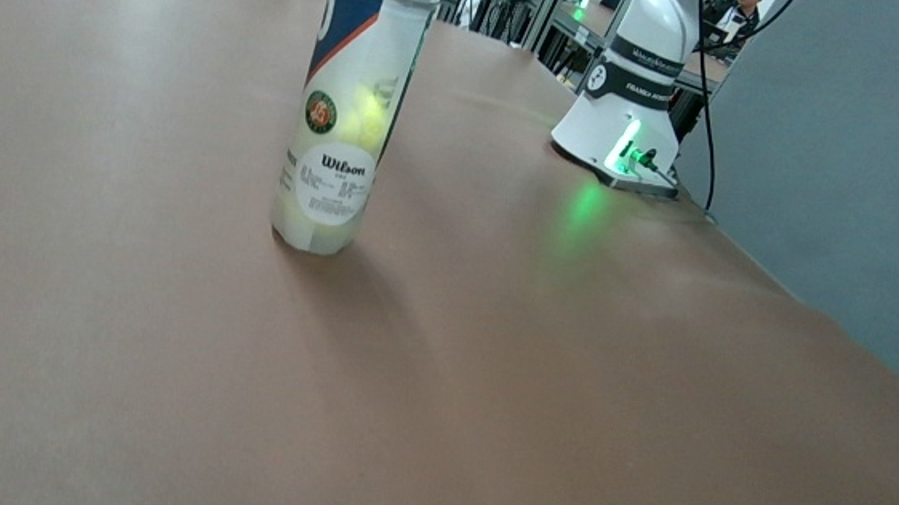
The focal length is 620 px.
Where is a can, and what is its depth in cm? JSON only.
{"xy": [378, 15], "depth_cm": 40.0}
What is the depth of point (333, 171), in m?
0.47
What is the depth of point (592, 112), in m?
0.93
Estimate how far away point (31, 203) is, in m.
0.45
